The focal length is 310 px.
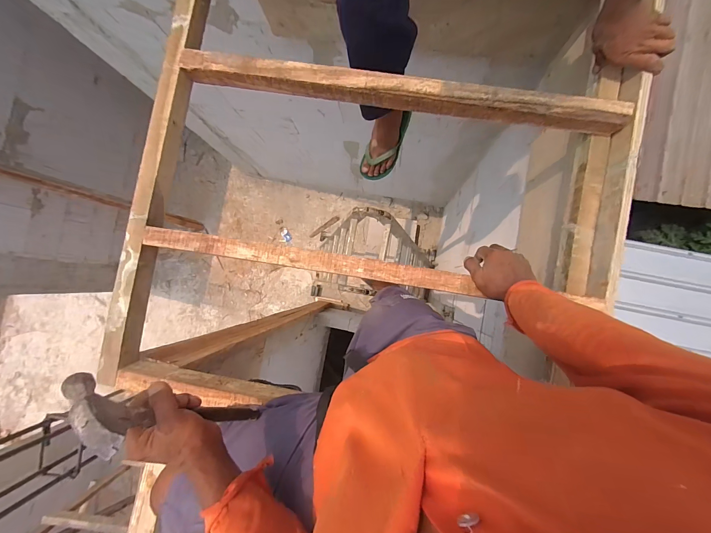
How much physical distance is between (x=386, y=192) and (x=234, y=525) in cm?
223.1

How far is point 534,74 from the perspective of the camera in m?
0.941

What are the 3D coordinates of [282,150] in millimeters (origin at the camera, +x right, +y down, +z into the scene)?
(-546, -866, 2318)

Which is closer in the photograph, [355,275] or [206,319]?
[355,275]

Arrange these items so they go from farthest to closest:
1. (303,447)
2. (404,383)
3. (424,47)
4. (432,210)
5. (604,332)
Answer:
(432,210), (424,47), (303,447), (604,332), (404,383)

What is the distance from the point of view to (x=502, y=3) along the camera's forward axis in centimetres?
77.6

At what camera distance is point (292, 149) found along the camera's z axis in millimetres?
2306

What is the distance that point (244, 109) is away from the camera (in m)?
1.585

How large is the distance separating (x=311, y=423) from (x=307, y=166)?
2219mm

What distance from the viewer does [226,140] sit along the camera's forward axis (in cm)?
205.8

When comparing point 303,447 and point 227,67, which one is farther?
point 227,67

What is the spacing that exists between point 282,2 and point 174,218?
82.03 inches

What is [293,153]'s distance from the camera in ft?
7.678

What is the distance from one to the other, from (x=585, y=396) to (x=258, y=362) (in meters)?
1.070

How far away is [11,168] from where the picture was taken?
5.372 ft

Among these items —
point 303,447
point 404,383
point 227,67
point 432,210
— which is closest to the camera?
point 404,383

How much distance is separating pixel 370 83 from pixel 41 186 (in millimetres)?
2189

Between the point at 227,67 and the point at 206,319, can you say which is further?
the point at 206,319

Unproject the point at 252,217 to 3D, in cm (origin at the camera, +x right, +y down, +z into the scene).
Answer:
(-90.1, -42.5, 271.5)

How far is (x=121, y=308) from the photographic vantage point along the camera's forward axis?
1.945ft

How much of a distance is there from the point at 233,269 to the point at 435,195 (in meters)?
1.743

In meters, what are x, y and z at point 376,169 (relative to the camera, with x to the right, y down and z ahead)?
(0.067, -0.316, 1.010)

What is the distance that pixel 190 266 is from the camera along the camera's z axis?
2.603m
